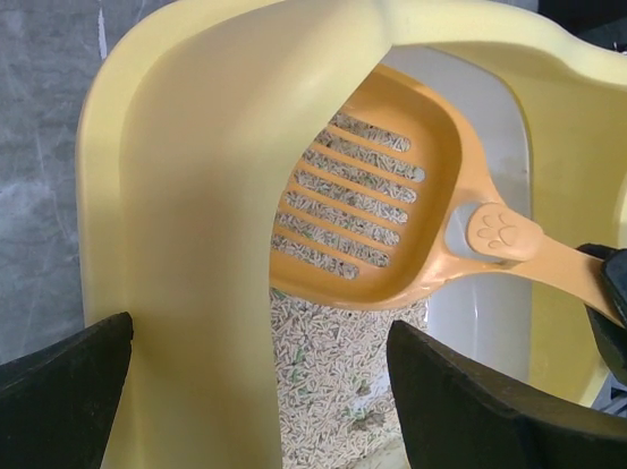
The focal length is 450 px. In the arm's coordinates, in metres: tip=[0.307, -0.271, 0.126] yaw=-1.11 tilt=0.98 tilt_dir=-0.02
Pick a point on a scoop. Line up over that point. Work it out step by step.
Scoop: pixel (370, 259)
Where the gripper would land: (151, 296)
Error right in the image ~ 0.062 m
Error up in the image ~ 0.022 m
Image right, in the arm's axes = (cos(yaw), sin(yaw)) = (cos(-1.11), sin(-1.11)) = (0.445, -0.896)
Image up, in the arm's axes = (-sin(yaw), cos(yaw)) = (0.896, 0.445)
Move = error right * image right + error up * image up = 0.062 * (0.445, -0.896) + 0.022 * (0.896, 0.445) = (0.047, -0.046) m
Target = tip + move = (0.307, -0.271) + (0.047, -0.046) = (0.354, -0.317) m
Distance to move = sqrt(0.047**2 + (-0.046)**2) = 0.066 m
Lined up already (within 0.02 m)? 0.066 >= 0.02, so no
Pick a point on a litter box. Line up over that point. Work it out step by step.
Litter box: pixel (205, 107)
Where the gripper would land: (151, 296)
Error right in the image ~ -0.027 m (measured in the arm's xy plane; from this camera angle, the point appears right of the landing spot)
Error up in the image ~ 0.063 m
Image right, in the arm's axes = (cos(yaw), sin(yaw)) = (cos(-1.11), sin(-1.11)) = (0.445, -0.896)
Image up, in the arm's axes = (-sin(yaw), cos(yaw)) = (0.896, 0.445)
Move = error right * image right + error up * image up = -0.027 * (0.445, -0.896) + 0.063 * (0.896, 0.445) = (0.044, 0.052) m
Target = tip + move = (0.307, -0.271) + (0.044, 0.052) = (0.351, -0.219) m
Distance to move = sqrt(0.044**2 + 0.052**2) = 0.068 m
Lined up already (within 0.02 m)? 0.068 >= 0.02, so no
